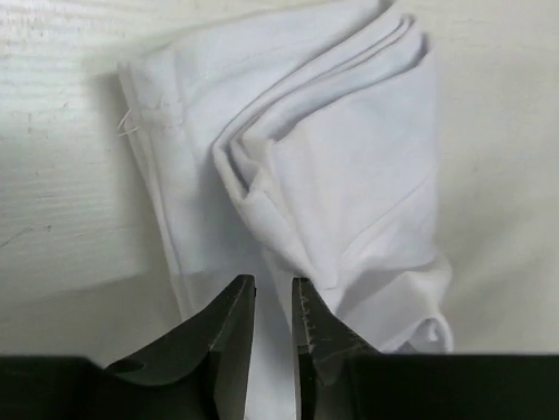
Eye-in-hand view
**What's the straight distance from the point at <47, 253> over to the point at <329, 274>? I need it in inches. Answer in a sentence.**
The distance of the point at <47, 253> from the point at <329, 274> is about 4.3 inches.

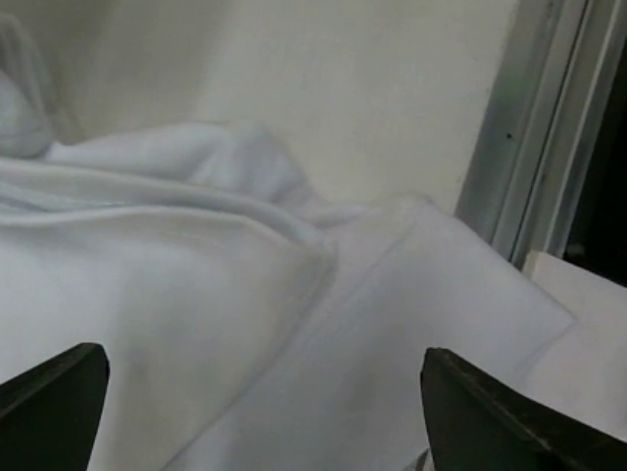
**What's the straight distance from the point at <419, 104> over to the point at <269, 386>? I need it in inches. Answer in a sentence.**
The distance of the point at <419, 104> from the point at <269, 386> is about 4.8 inches.

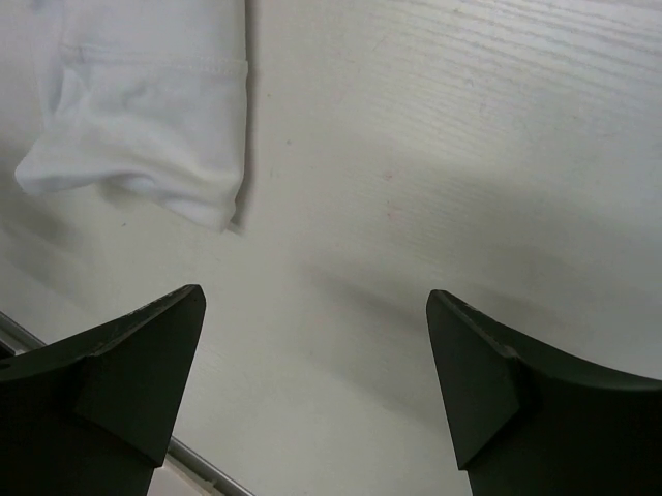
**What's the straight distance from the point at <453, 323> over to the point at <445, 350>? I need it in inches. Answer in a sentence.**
The distance of the point at <453, 323> from the point at <445, 350> is about 0.5 inches.

